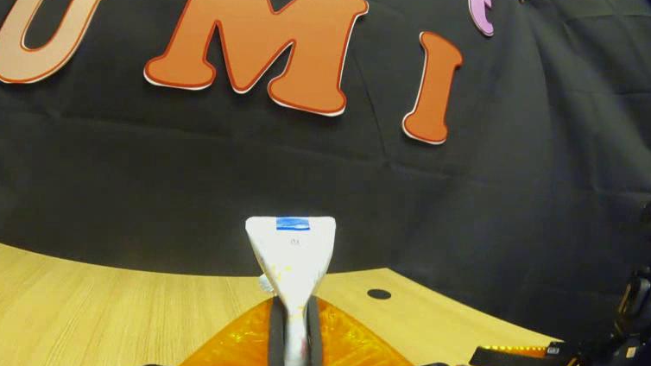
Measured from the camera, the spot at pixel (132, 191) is 38.8 cm away.
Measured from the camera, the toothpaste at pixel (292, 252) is 13.4 cm away.
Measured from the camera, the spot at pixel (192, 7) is 33.8 cm away.
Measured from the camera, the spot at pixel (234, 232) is 50.2 cm away.
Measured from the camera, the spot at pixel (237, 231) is 50.5 cm away.
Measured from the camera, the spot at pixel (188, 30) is 34.8 cm away.
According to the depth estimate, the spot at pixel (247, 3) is 38.0 cm from the camera.
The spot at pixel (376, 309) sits 51.8 cm from the camera.
